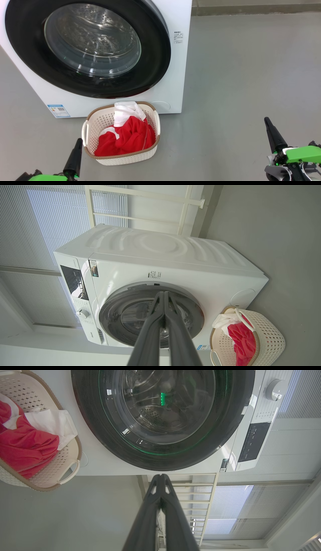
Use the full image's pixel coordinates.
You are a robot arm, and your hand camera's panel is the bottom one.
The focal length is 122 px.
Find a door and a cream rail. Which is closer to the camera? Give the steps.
Door: at (160, 458), depth ~ 41.9 cm
Cream rail: at (200, 500), depth ~ 180.7 cm
Depths: 41.9 < 180.7
Closer: door
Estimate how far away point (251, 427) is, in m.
0.394
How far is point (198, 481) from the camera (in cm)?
167.7
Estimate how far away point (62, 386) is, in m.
0.343
